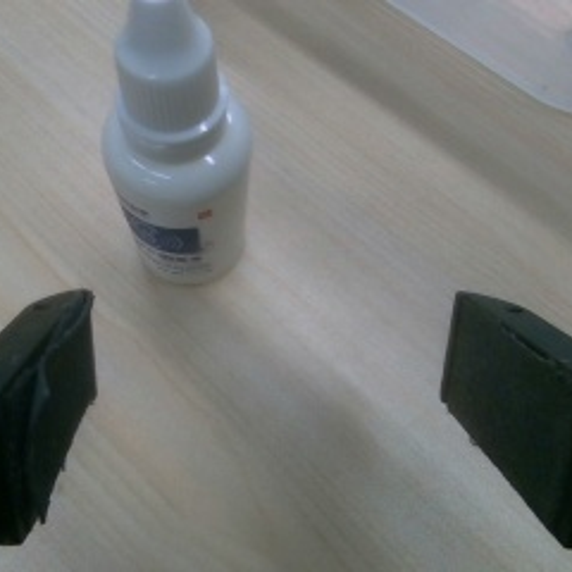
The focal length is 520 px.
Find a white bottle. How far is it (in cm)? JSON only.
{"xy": [177, 139], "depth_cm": 8.9}
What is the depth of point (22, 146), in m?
0.158
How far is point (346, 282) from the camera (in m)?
0.144
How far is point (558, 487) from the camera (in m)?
0.069
